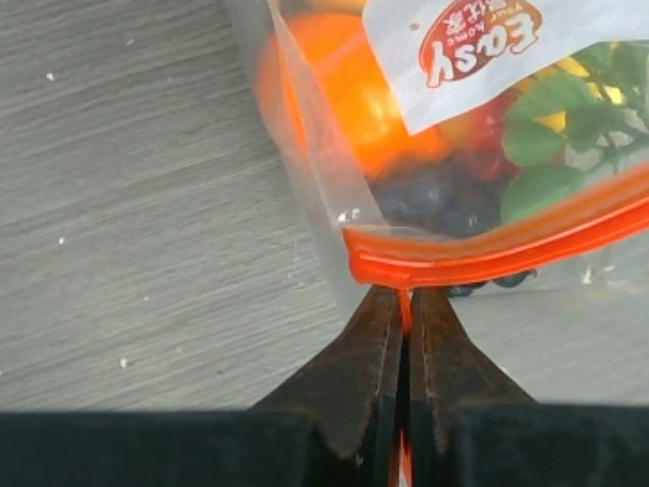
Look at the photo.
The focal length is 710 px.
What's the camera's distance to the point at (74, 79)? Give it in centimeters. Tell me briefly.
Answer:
The point at (74, 79) lies at roughly 32 centimeters from the camera.
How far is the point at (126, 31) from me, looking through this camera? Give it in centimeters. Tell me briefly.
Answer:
The point at (126, 31) appears at a camera distance of 31 centimeters.
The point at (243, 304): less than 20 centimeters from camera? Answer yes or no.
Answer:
no
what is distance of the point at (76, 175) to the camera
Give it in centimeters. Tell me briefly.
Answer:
The point at (76, 175) appears at a camera distance of 33 centimeters.
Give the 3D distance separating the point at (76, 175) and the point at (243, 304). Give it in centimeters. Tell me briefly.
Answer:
Measured in 3D, the distance from the point at (76, 175) to the point at (243, 304) is 10 centimeters.
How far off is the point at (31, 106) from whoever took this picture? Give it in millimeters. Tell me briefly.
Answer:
In camera coordinates, the point at (31, 106) has a depth of 318 millimeters.
